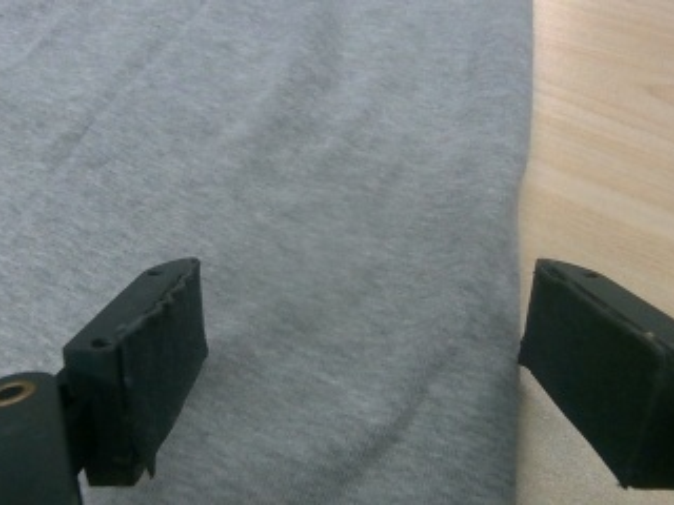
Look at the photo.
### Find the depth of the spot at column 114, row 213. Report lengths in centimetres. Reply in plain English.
About 12.9 cm.

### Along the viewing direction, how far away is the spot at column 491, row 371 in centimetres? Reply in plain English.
The depth is 11.0 cm.

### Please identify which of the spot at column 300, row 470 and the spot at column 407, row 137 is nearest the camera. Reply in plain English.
The spot at column 300, row 470 is closest.

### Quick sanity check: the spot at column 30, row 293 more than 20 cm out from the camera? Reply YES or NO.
NO

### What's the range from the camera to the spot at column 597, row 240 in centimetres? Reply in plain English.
The camera is 13.3 cm from the spot at column 597, row 240.

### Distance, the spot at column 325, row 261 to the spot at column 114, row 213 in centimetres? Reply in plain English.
roughly 6.3 cm

